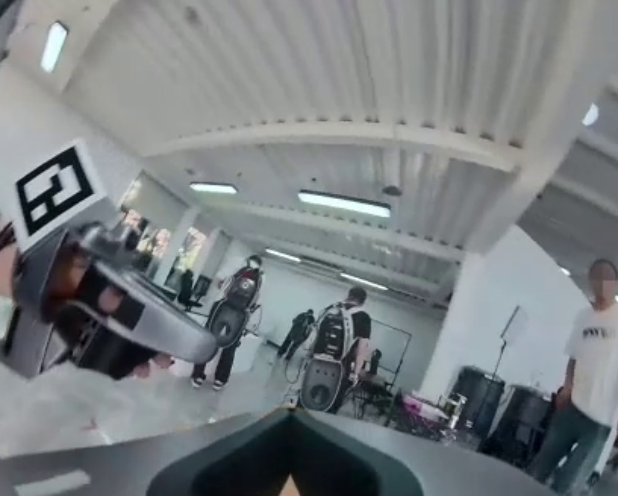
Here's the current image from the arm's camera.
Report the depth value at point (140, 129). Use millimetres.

3447 millimetres.

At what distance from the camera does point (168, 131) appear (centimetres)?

331.5 centimetres.

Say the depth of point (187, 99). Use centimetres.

253.6 centimetres.

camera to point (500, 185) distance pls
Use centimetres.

184.4 centimetres.

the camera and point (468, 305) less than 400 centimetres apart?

Yes.

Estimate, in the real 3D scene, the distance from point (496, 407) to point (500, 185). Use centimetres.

249.1 centimetres.

